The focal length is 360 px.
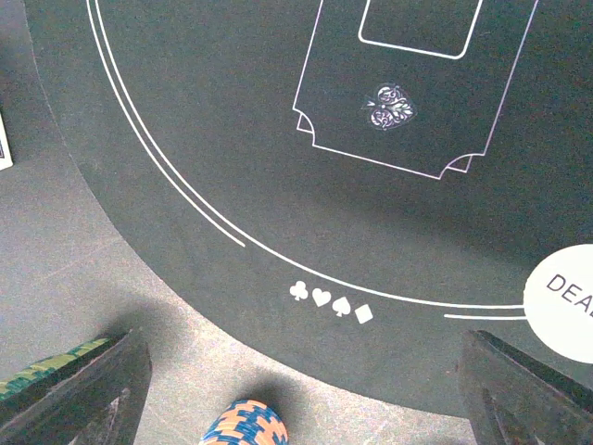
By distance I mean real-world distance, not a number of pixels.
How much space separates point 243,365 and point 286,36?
166mm

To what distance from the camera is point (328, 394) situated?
0.588 feet

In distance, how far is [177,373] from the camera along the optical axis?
203 millimetres

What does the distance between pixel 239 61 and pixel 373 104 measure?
0.069 meters

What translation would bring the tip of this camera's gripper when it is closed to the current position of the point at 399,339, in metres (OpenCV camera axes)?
(0.046, 0.020, 0.069)

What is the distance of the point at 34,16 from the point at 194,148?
0.432 feet

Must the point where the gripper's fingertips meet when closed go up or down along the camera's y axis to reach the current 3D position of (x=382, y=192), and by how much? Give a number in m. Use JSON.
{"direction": "up", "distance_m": 0.047}

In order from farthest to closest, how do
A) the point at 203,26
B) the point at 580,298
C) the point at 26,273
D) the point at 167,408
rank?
the point at 26,273 → the point at 167,408 → the point at 203,26 → the point at 580,298

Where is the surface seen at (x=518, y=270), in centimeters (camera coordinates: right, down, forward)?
(9.4, 1.9, 14.9)

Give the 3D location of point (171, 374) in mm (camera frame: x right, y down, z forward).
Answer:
(-69, 85, 204)

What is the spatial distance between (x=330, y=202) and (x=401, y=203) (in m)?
0.032

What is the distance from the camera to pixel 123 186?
20.1 centimetres

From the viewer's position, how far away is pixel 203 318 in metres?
0.196

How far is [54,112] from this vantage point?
0.211 metres

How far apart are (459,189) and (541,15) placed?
0.073 meters

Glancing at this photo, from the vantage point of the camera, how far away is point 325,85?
0.544ft

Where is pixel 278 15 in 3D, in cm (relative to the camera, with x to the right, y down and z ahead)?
(-0.7, -9.8, 16.9)

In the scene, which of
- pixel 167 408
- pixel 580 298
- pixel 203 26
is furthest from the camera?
pixel 167 408

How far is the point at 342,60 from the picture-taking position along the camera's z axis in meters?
0.163

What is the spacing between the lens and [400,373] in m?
0.166

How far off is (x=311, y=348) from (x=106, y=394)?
0.116 meters

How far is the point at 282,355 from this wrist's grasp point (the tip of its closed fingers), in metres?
0.093

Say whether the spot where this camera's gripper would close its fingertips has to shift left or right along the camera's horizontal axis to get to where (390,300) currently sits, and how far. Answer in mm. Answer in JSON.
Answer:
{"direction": "right", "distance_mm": 42}

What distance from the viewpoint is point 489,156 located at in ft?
0.489

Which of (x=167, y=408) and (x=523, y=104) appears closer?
(x=523, y=104)

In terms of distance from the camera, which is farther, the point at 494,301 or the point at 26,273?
the point at 26,273

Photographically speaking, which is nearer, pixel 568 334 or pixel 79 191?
pixel 568 334
